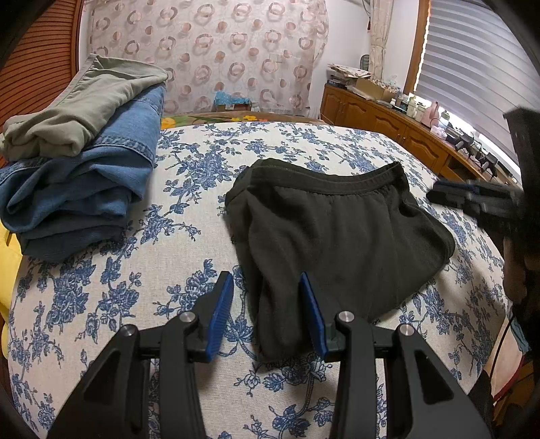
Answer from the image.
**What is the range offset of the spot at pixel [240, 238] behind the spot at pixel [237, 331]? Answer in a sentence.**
Relative to the spot at pixel [237, 331], the spot at pixel [240, 238] is further back by 4.5 centimetres.

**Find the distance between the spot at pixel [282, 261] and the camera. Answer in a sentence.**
From the lens, the spot at pixel [282, 261] is about 12.6 centimetres away.

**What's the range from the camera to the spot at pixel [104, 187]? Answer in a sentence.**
The camera sees the spot at pixel [104, 187] at a depth of 11.4 centimetres.

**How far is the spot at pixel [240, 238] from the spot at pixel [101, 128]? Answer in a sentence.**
Between the spot at pixel [240, 238] and the spot at pixel [101, 128], the distance is 14.5 centimetres.

